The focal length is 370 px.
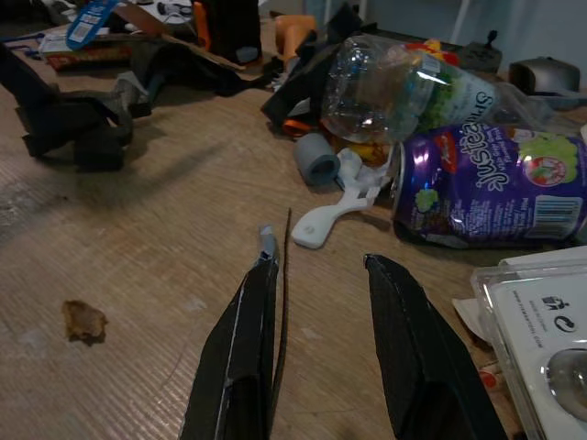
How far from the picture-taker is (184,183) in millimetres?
315

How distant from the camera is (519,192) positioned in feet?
0.677

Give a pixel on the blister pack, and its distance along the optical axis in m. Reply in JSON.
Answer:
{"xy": [537, 322], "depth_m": 0.164}

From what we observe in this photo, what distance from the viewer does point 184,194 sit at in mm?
301

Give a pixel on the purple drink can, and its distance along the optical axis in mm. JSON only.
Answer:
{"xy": [492, 187], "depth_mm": 210}

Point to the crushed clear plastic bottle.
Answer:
(395,87)

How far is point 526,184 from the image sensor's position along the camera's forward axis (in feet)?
0.678

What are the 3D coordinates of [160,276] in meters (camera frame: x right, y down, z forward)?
(-0.082, 0.039, 0.230)

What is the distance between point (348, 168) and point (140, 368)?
208mm

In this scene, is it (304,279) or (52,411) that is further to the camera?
(304,279)

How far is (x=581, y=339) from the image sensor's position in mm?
155

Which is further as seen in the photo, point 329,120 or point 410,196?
point 329,120

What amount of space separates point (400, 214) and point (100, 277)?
19.0 cm

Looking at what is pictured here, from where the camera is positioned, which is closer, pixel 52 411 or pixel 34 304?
pixel 52 411

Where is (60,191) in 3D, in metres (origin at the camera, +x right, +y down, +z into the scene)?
(-0.193, -0.018, 0.307)

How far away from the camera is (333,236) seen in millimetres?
255

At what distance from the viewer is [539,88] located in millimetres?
371

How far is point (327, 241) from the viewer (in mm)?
251

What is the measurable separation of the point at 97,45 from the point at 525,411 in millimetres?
573

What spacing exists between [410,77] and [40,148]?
0.995 feet
